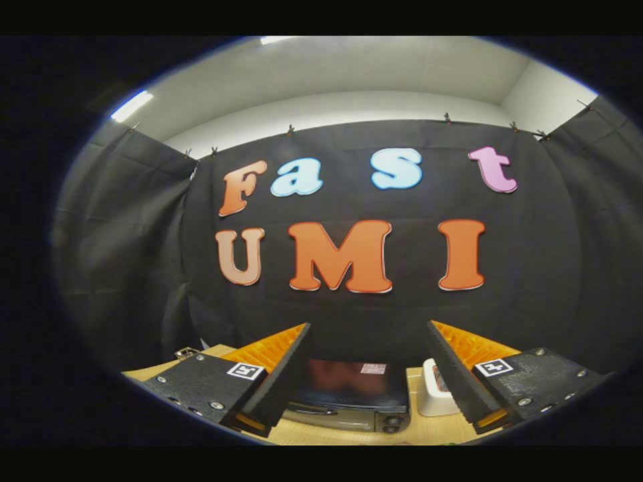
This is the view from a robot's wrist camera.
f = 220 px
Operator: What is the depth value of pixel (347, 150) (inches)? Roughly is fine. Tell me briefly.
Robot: Somewhere near 39 inches.
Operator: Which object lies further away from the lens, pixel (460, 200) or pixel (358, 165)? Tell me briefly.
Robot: Probably pixel (358, 165).
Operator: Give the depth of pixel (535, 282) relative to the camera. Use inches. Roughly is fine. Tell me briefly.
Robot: Pixel (535, 282) sits about 23 inches away.
